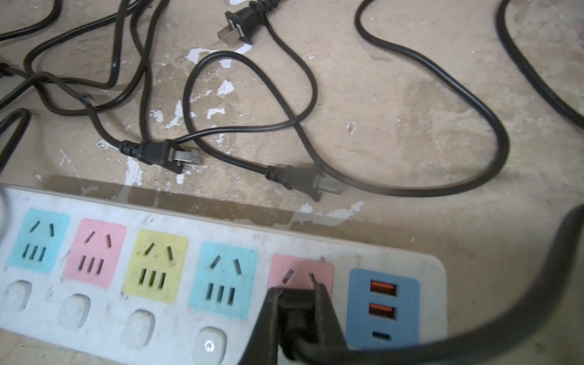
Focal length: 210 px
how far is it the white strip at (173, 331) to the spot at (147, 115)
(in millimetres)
161 mm
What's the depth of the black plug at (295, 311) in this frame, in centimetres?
8.0 cm
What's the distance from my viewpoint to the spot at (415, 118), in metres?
0.155 m
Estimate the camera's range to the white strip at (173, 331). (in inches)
4.3 in
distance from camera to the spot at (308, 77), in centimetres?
16.4 cm
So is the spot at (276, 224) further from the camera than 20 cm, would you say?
Nope
